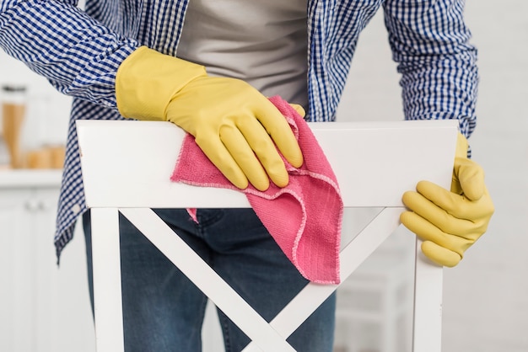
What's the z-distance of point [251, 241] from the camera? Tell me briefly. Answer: Depth: 139.2 cm.
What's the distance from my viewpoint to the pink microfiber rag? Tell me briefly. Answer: 107.2 cm.
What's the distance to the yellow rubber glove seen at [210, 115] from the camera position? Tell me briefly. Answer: About 107.9 cm.
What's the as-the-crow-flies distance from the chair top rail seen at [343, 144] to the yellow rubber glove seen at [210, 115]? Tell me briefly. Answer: My estimate is 15.8 cm.
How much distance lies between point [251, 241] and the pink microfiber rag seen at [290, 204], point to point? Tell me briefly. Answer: It's about 33.0 cm.
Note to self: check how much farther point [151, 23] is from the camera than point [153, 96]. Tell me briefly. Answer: About 17.9 cm.
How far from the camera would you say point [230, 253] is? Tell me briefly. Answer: Close to 140.3 cm.
